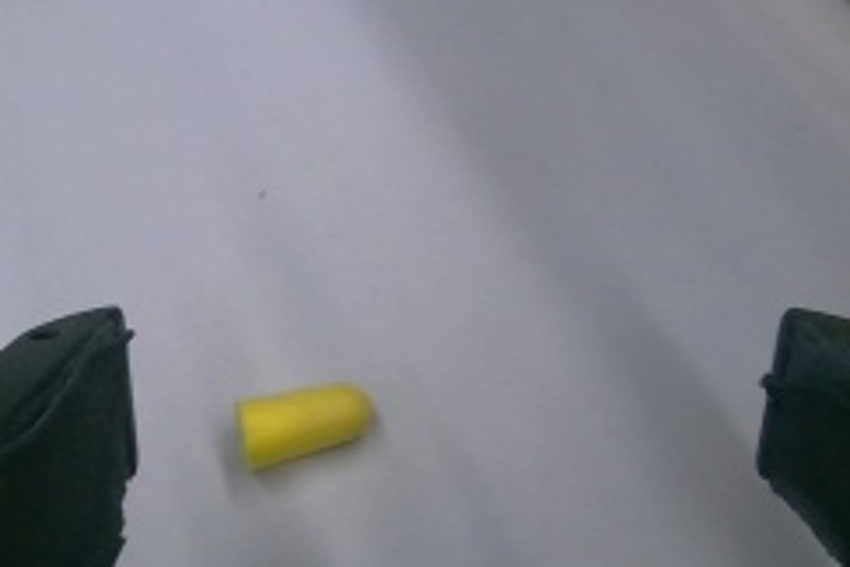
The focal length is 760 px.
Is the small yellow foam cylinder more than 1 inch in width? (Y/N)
N
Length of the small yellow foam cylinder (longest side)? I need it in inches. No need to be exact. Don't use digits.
one inch
